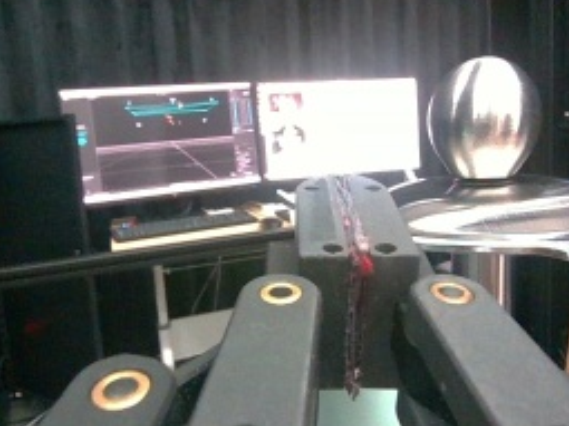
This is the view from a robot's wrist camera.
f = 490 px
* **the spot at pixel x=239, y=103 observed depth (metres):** 1.64
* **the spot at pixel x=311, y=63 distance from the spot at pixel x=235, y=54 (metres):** 0.34
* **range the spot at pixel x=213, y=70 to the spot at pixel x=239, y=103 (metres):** 0.45
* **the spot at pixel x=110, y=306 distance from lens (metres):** 2.07
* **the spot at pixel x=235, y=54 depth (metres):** 2.02
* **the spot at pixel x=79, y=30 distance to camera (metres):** 1.83
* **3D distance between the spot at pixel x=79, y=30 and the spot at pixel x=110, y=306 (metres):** 1.12
